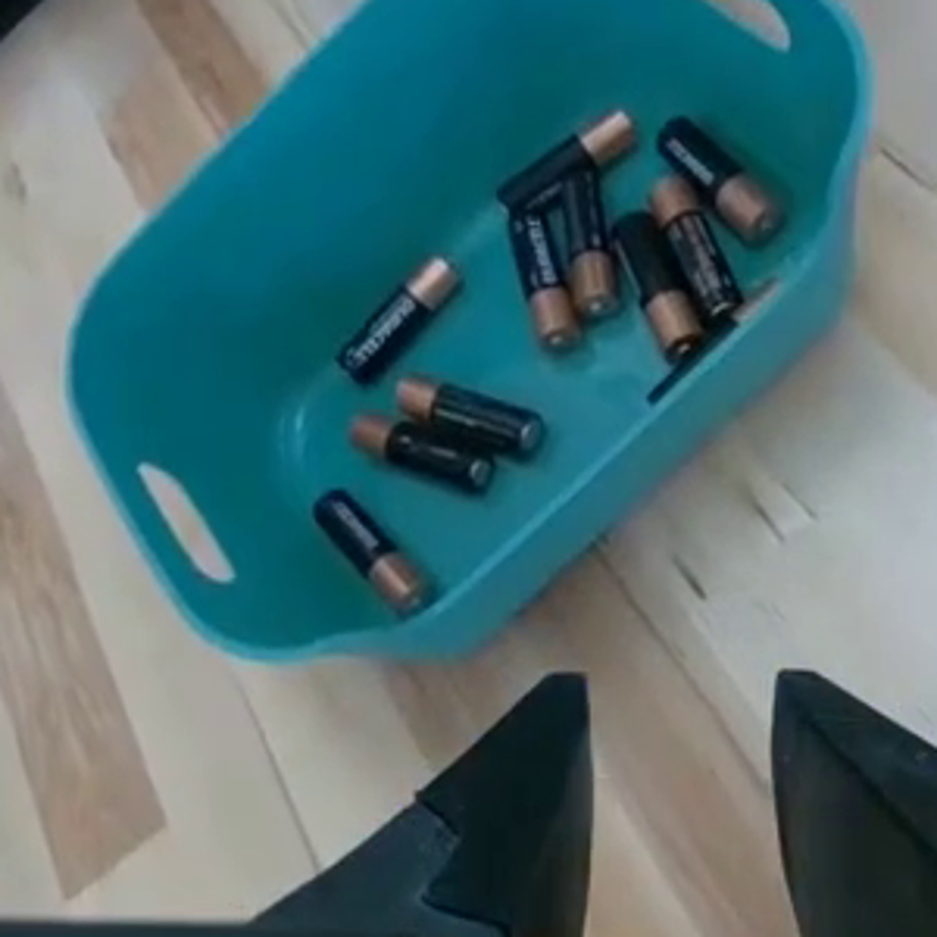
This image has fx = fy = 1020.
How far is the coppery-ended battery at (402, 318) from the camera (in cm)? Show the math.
Real size: about 4.7 cm
Endpoints: (348, 373), (452, 269)
Apparent size = sqrt((452 - 348)^2 + (373 - 269)^2) = 147 px
Depth = focal length * real size / apparent size = 1020 * 4.7 / 147 = 32.6 cm
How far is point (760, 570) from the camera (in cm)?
27.4
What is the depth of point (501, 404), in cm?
30.5
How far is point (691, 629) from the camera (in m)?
0.28
